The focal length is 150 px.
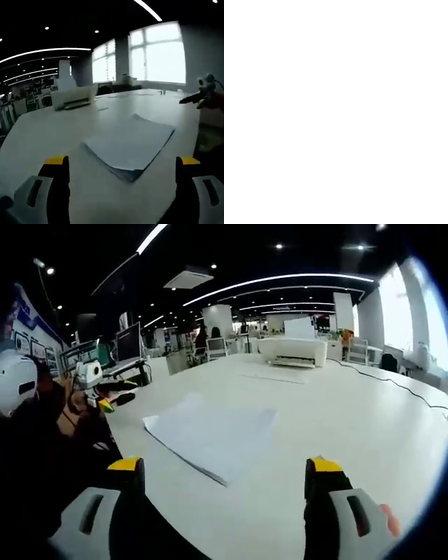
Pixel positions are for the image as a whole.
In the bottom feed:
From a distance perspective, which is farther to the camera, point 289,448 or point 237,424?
point 237,424

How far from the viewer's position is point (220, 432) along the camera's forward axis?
311 millimetres

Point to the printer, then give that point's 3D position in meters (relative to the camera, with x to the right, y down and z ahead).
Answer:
[293, 351], at (0.399, -0.246, 0.769)

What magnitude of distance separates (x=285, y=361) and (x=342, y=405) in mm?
476

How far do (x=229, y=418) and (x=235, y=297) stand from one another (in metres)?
6.28

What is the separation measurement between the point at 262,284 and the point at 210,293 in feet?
6.11

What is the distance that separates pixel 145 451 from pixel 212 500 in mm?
187

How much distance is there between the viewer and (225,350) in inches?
131.58

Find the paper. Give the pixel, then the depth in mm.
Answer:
(213, 432), 314 mm

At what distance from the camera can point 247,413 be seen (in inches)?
14.60

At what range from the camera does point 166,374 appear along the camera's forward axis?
2.23 metres

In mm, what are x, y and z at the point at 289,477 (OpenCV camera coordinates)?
(98, 127, 180)

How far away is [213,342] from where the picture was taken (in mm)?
3234

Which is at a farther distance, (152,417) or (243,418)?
(152,417)

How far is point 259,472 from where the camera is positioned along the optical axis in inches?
7.95

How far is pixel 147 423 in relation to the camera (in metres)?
0.36

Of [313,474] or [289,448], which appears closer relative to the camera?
[313,474]

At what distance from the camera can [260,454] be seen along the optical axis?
0.24 meters

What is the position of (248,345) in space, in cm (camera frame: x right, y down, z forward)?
(65.4, -134.0, 388.9)

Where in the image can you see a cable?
(412, 393)
